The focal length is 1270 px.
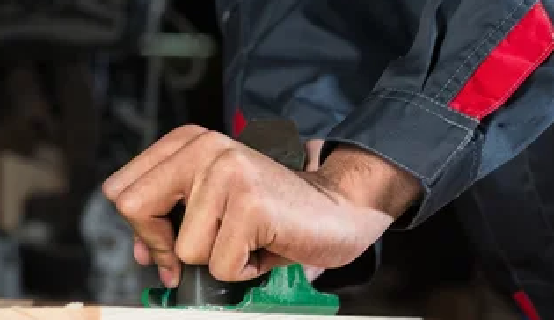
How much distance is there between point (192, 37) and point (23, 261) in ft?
4.41

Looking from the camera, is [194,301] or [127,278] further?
[127,278]

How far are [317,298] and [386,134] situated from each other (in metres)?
0.21

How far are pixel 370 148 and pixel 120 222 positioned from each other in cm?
259

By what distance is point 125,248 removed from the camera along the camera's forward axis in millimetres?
3377

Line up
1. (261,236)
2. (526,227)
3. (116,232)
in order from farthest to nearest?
(116,232) > (526,227) > (261,236)

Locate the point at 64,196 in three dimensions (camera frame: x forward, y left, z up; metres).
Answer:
(3.50, 0.57, -0.10)

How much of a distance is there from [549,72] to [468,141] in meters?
0.08

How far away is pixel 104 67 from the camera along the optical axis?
3552 mm

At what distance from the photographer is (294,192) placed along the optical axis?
84 centimetres

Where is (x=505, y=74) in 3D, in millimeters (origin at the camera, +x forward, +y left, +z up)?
(886, -161, 60)

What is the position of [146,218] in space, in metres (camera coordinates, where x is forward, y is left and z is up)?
(0.92, 0.09, -0.04)

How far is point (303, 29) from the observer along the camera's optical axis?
1.30 metres

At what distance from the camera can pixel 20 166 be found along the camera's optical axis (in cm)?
375

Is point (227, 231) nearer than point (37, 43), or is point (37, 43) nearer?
point (227, 231)

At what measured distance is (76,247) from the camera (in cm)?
343

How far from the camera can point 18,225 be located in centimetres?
369

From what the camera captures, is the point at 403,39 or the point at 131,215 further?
the point at 403,39

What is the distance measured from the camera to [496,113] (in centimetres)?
90

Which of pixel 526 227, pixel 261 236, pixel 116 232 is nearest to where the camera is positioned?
pixel 261 236

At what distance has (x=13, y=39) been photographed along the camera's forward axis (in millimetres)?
3501

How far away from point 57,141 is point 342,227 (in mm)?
2942

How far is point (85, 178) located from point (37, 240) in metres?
0.27
